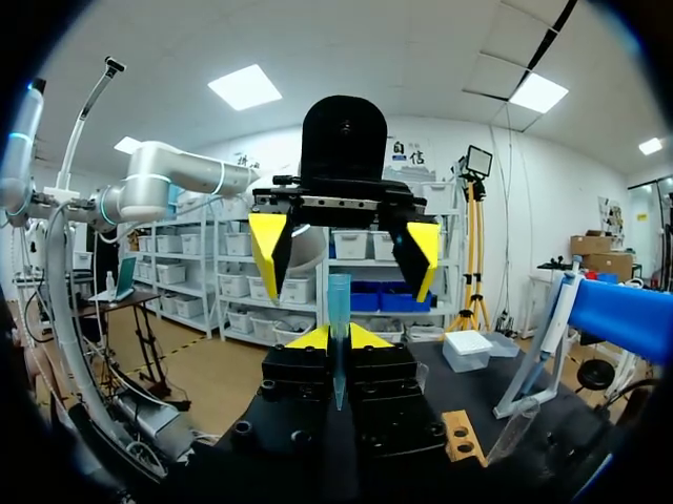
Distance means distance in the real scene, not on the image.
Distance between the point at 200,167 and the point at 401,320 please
About 2106 millimeters.
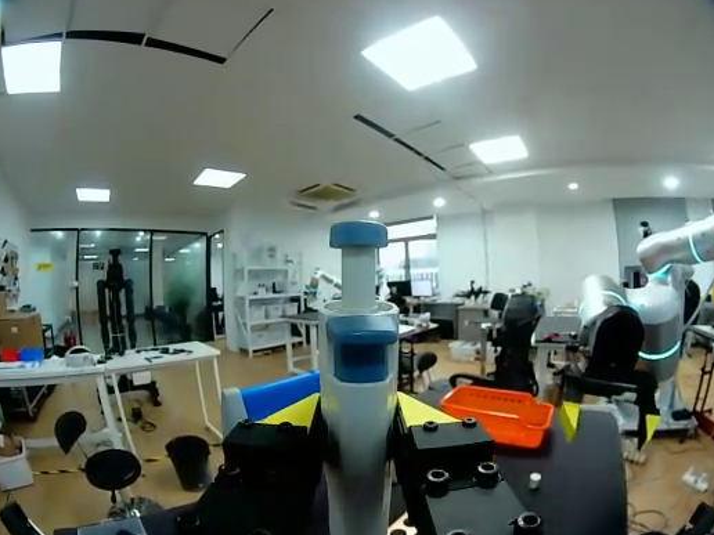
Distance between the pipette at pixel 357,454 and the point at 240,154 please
About 3474 millimeters.
